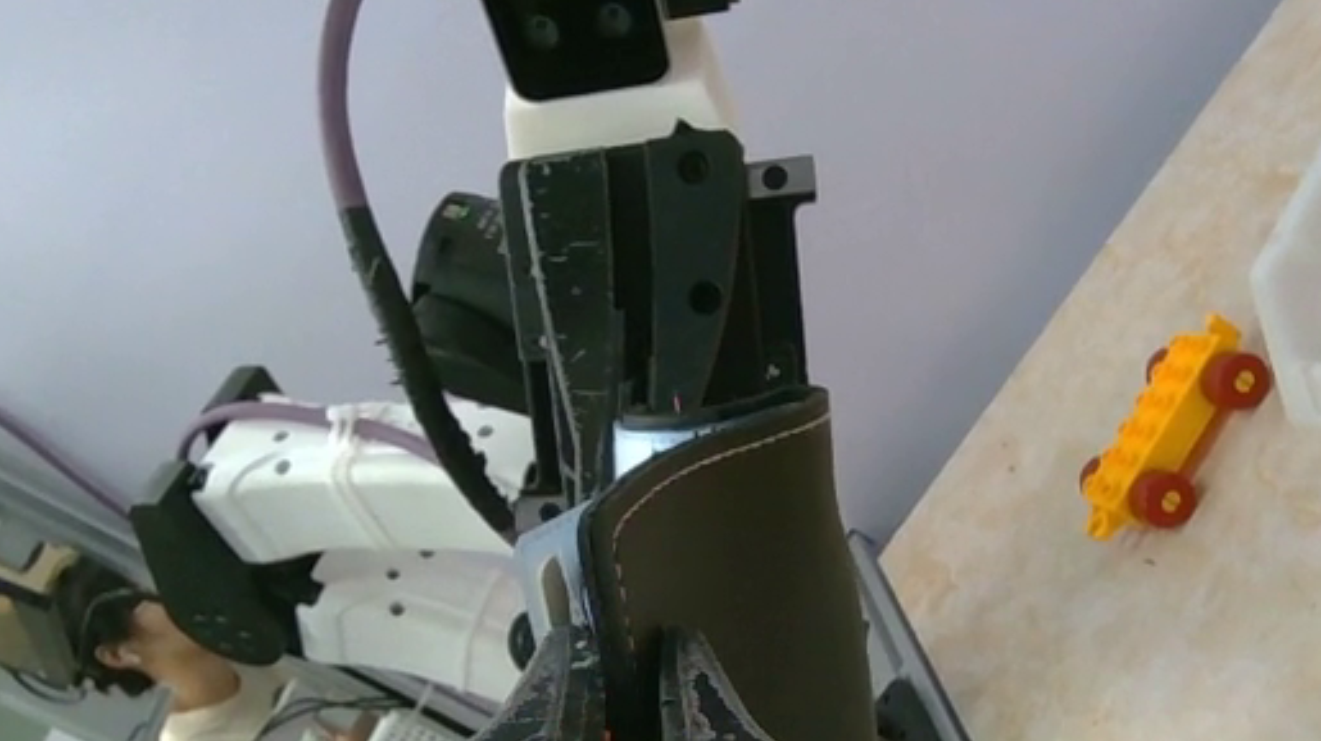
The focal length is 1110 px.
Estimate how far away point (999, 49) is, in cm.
73.7
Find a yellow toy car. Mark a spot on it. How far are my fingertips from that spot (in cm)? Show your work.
Where the fingertips would meet: at (632, 650), depth ≈ 14.9 cm
Yellow toy car: at (1168, 419), depth ≈ 52.1 cm
Ahead = object depth − fingertip depth = 52.1 − 14.9 = 37.2 cm
Right of the fingertips ≈ 24.2 cm
Down from the fingertips ≈ -5.7 cm
Total distance = √(ahead² + right² + down²) = √(37.2² + 24.2² + (-5.7)²) = 44.7 cm
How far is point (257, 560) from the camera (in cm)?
50.5
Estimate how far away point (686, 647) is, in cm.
13.1
